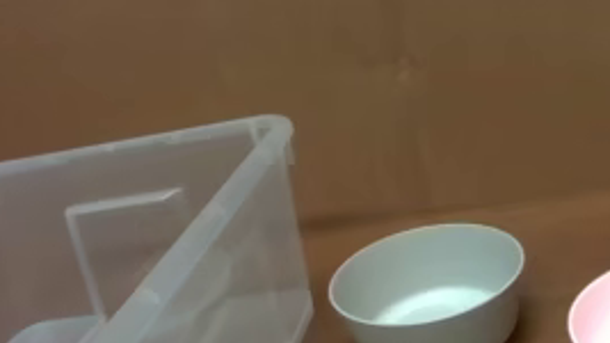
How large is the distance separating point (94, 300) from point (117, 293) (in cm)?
2.3

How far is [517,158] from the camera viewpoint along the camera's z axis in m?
0.600

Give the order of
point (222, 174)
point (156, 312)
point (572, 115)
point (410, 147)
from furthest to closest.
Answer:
1. point (410, 147)
2. point (572, 115)
3. point (222, 174)
4. point (156, 312)

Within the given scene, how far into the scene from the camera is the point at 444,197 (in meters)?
0.631

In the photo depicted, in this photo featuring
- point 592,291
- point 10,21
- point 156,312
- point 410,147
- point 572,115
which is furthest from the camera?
point 10,21

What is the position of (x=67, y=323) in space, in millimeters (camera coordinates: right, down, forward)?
(-180, 118, 595)

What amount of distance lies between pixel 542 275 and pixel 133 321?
30.3 cm

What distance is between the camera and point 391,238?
497mm

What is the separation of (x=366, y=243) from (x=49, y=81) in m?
0.306

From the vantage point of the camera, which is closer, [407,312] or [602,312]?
[602,312]

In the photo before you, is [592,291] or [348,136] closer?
[592,291]

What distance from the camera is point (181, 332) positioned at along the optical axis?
1.083 ft

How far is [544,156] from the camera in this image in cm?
59.4

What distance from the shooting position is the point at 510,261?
0.448m

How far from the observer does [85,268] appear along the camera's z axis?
0.577 metres

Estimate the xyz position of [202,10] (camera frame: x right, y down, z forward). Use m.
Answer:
(-0.078, -0.126, 0.623)

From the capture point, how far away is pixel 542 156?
59.5 cm

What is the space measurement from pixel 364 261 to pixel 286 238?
5.5 cm

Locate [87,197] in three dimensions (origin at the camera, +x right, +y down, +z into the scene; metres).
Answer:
(-0.151, 0.020, 0.558)

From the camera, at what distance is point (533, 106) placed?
0.581 metres

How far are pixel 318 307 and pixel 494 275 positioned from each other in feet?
0.440

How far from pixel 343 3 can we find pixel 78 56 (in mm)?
232

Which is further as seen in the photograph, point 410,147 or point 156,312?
point 410,147
